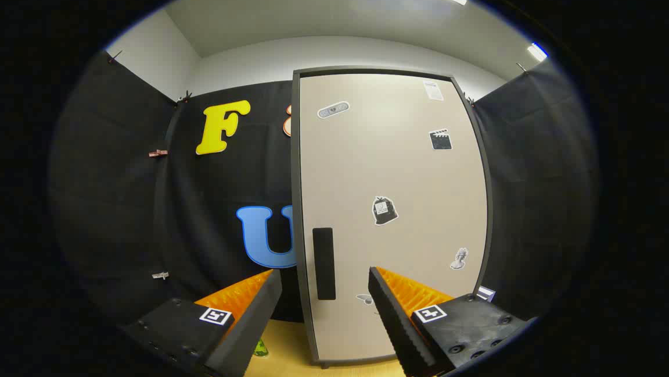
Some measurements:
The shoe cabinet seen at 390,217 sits 302 millimetres from the camera.
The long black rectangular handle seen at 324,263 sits 296 millimetres from the camera.
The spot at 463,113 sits 315 millimetres from the camera.
